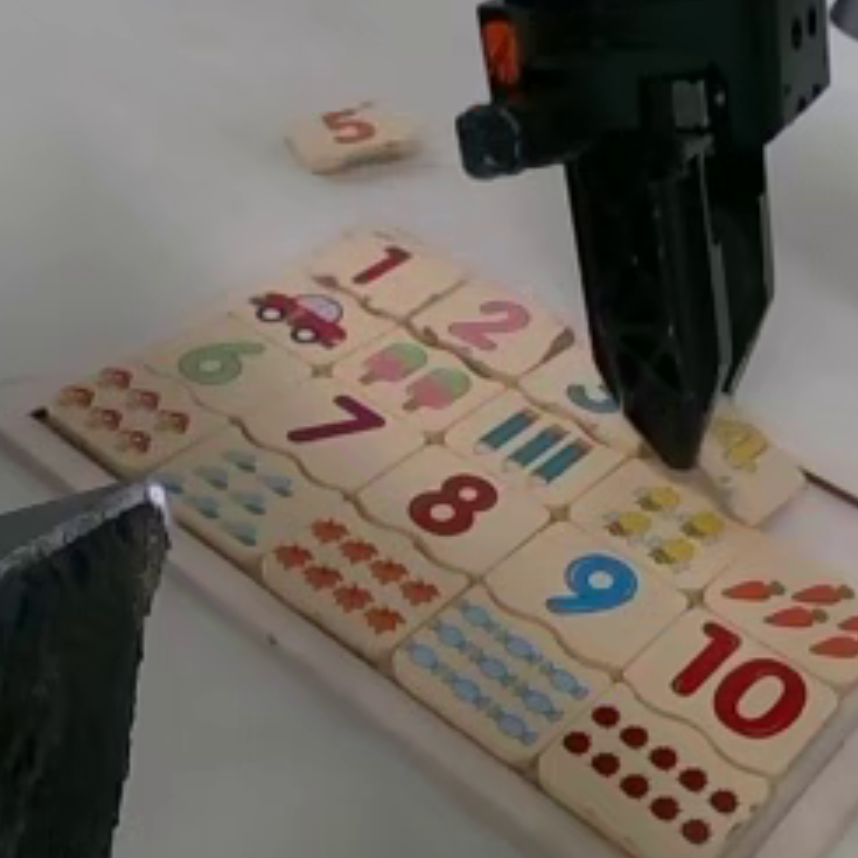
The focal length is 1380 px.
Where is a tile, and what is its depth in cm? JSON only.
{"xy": [481, 660], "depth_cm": 26.7}
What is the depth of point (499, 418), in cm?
32.2
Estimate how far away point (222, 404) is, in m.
0.319
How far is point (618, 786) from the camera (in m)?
0.248
